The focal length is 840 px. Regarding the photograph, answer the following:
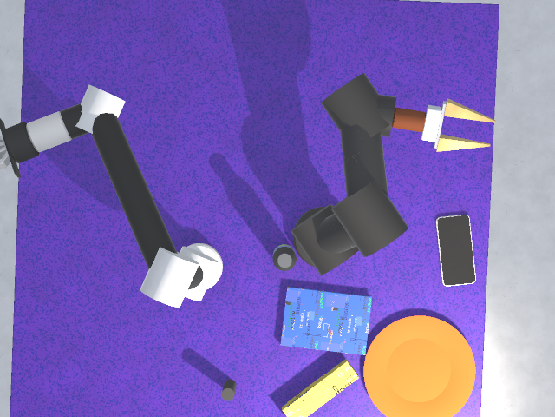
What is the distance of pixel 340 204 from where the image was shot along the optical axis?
160.4cm

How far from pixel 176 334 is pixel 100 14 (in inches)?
29.60

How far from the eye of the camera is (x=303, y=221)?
188.2cm

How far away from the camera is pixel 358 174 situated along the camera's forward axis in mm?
1623

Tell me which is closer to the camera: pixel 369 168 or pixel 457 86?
pixel 369 168

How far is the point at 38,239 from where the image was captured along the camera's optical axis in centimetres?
191.8

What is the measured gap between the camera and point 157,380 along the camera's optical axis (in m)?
1.923

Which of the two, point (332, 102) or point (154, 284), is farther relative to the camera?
point (332, 102)

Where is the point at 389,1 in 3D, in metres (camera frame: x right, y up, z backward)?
(0.256, 0.472, -1.909)

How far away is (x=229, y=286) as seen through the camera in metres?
1.920

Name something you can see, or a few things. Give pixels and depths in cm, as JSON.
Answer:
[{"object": "bottle", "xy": [284, 257], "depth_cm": 176.4}, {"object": "box", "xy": [321, 391], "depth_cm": 188.6}]

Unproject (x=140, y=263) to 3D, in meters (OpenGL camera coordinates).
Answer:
(-0.313, -0.126, -1.919)

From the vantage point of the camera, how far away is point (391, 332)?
1909 mm

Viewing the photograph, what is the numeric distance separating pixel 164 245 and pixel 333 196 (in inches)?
19.58

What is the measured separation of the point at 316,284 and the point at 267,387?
261mm

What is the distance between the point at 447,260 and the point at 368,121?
17.80 inches

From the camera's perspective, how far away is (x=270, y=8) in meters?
1.909
